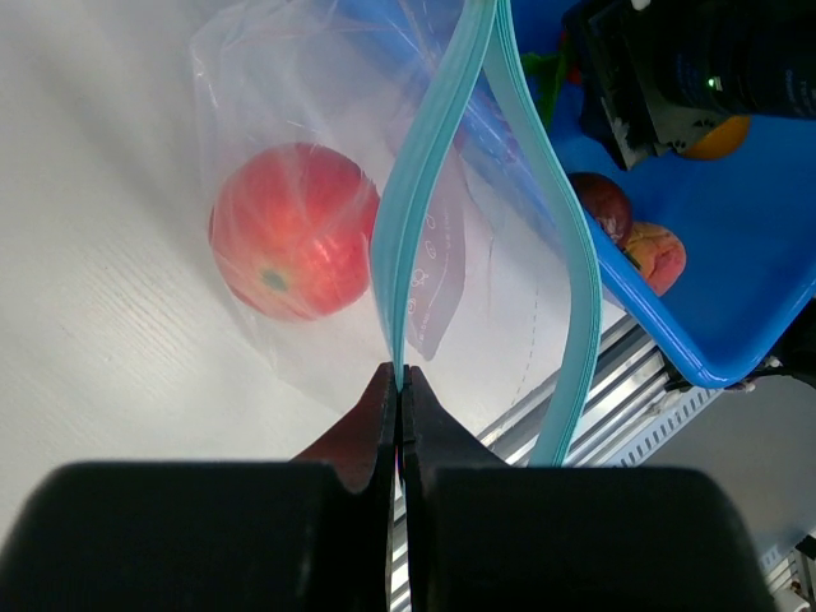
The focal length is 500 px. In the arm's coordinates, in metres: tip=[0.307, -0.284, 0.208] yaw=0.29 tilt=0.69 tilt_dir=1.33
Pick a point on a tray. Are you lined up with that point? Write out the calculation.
Tray: pixel (714, 320)
Spot straight below the gripper: (324, 295)
Gap right in the image ≈ 0.284 m
Gap up in the image ≈ -0.043 m
Image right, in the arm's axes = (cos(yaw), sin(yaw)) = (cos(0.29), sin(0.29)) = (0.958, 0.286)
Image up, in the arm's axes = (-sin(yaw), cos(yaw)) = (-0.286, 0.958)
Move = gap right · image right + gap up · image up = 0.284 · (0.958, 0.286) + (-0.043) · (-0.286, 0.958) = (0.284, 0.040) m
Target = tip + move = (0.307, -0.284) + (0.284, 0.040) = (0.591, -0.244) m
Distance to move = √(0.284² + 0.040²) = 0.287 m
Lined up (within 0.02 m)? 0.287 ≥ 0.02, so no
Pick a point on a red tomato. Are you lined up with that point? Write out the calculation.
Red tomato: pixel (293, 246)
Spot straight below the gripper: (324, 295)
Gap right in the image ≈ -0.013 m
Gap up in the image ≈ 0.024 m
Image right, in the arm's axes = (cos(yaw), sin(yaw)) = (cos(0.29), sin(0.29)) = (0.958, 0.286)
Image up, in the arm's axes = (-sin(yaw), cos(yaw)) = (-0.286, 0.958)
Move = gap right · image right + gap up · image up = -0.013 · (0.958, 0.286) + 0.024 · (-0.286, 0.958) = (-0.019, 0.019) m
Target = tip + move = (0.307, -0.284) + (-0.019, 0.019) = (0.288, -0.265) m
Distance to move = √((-0.019)² + 0.019²) = 0.027 m
Lined up (within 0.02 m)? 0.027 ≥ 0.02, so no
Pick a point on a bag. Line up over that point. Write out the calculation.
Bag: pixel (255, 102)
Spot straight below the gripper: (324, 295)
Gap right in the image ≈ -0.017 m
Gap up in the image ≈ 0.094 m
Image right, in the arm's axes = (cos(yaw), sin(yaw)) = (cos(0.29), sin(0.29)) = (0.958, 0.286)
Image up, in the arm's axes = (-sin(yaw), cos(yaw)) = (-0.286, 0.958)
Move = gap right · image right + gap up · image up = -0.017 · (0.958, 0.286) + 0.094 · (-0.286, 0.958) = (-0.043, 0.085) m
Target = tip + move = (0.307, -0.284) + (-0.043, 0.085) = (0.264, -0.199) m
Distance to move = √((-0.043)² + 0.085²) = 0.095 m
Already lined up (within 0.02 m)? 0.095 ≥ 0.02, so no
